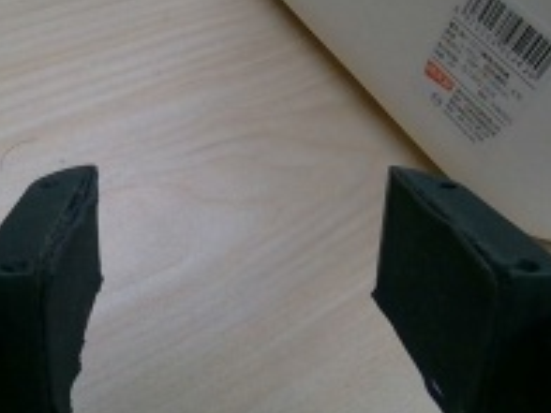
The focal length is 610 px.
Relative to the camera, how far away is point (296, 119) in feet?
0.651

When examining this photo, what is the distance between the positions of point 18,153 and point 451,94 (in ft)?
0.399

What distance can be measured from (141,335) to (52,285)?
0.081 m

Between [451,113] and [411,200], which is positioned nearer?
[411,200]

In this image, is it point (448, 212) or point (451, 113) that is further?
point (451, 113)

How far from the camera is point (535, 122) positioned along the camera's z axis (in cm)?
15.0

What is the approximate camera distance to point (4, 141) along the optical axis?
0.173 m

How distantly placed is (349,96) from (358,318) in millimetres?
79

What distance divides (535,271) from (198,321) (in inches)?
3.73

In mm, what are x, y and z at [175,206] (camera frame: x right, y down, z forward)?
(-29, 0, 172)

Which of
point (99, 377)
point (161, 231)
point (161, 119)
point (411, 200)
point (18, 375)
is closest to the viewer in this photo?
point (18, 375)

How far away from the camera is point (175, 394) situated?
144mm

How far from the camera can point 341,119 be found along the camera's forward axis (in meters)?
0.202

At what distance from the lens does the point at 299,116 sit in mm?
199

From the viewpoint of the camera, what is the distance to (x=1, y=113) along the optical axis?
0.583 ft

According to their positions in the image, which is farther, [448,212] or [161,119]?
[161,119]

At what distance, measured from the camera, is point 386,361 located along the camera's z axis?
0.525 feet

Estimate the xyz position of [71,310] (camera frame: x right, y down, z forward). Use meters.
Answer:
(-0.028, 0.014, 0.082)

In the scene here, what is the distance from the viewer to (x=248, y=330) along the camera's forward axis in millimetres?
157

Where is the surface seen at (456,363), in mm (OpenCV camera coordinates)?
(24, 21, 87)

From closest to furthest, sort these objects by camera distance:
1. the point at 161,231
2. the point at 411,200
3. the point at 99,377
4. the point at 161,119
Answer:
the point at 411,200
the point at 99,377
the point at 161,231
the point at 161,119

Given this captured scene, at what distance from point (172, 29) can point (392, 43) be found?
79 millimetres

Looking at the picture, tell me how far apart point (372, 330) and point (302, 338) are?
19 mm
